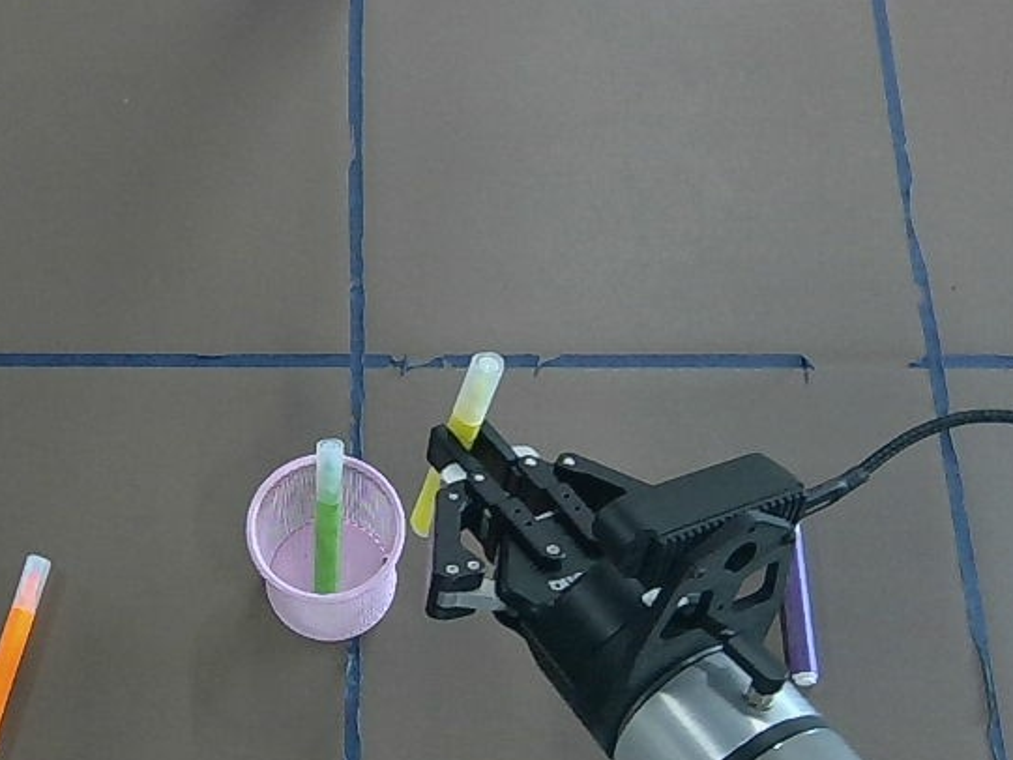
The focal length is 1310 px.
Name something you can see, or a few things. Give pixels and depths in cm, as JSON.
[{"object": "orange highlighter pen", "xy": [36, 568], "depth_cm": 83.4}, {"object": "green highlighter pen", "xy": [326, 553], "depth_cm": 79.3}, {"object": "pink mesh pen holder", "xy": [324, 553], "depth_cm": 79.3}]
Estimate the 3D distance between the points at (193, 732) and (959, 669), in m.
0.481
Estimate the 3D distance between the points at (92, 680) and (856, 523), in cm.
50.3
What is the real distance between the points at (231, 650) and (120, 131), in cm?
40.7
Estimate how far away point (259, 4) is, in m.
1.007
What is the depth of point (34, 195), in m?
0.940
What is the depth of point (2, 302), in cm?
91.2
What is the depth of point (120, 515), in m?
0.858
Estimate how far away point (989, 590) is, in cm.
84.7
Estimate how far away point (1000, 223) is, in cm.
94.1
